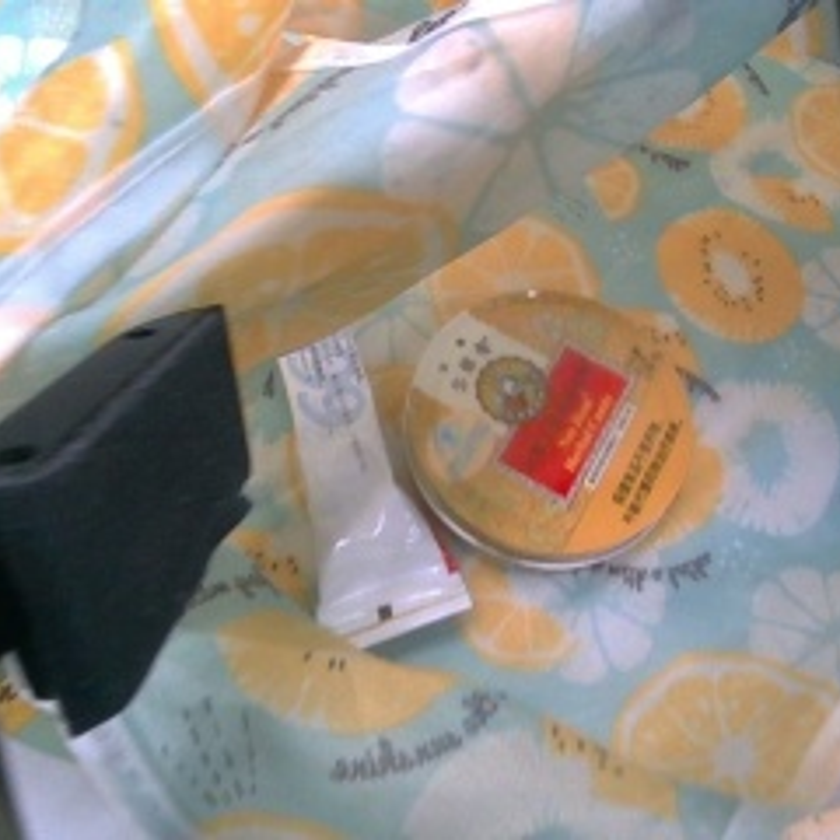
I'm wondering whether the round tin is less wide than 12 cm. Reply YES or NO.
YES
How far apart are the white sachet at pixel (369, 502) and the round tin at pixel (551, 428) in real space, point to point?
4.6 cm
